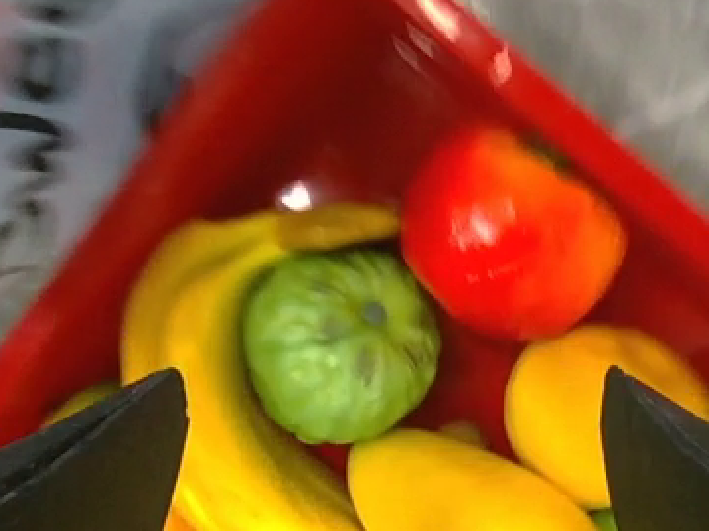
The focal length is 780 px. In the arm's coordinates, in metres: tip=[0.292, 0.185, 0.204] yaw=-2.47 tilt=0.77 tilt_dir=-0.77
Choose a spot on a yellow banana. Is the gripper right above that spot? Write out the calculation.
Yellow banana: pixel (257, 494)
Spot straight below the gripper: (448, 307)
Error right in the image ≈ -0.070 m
Error up in the image ≈ -0.070 m
Image right, in the arm's axes = (cos(yaw), sin(yaw)) = (cos(-2.47), sin(-2.47)) = (-0.783, -0.622)
Image up, in the arm's axes = (-sin(yaw), cos(yaw)) = (0.622, -0.783)
Move = error right × image right + error up × image up = -0.070 × (-0.783, -0.622) + (-0.070) × (0.622, -0.783) = (0.011, 0.098) m
New position = tip + move = (0.292, 0.185) + (0.011, 0.098) = (0.303, 0.283) m
Distance to move = √(0.011² + 0.098²) = 0.099 m
Lined up (within 0.02 m)? 0.099 ≥ 0.02, so no
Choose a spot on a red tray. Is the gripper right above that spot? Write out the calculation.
Red tray: pixel (358, 62)
Spot straight below the gripper: (448, 307)
Error right in the image ≈ -0.043 m
Error up in the image ≈ 0.094 m
Image right, in the arm's axes = (cos(yaw), sin(yaw)) = (cos(-2.47), sin(-2.47)) = (-0.783, -0.622)
Image up, in the arm's axes = (-sin(yaw), cos(yaw)) = (0.622, -0.783)
Move = error right × image right + error up × image up = -0.043 × (-0.783, -0.622) + 0.094 × (0.622, -0.783) = (0.092, -0.047) m
New position = tip + move = (0.292, 0.185) + (0.092, -0.047) = (0.384, 0.138) m
Distance to move = √(0.092² + (-0.047)²) = 0.103 m
Lined up (within 0.02 m)? 0.103 ≥ 0.02, so no
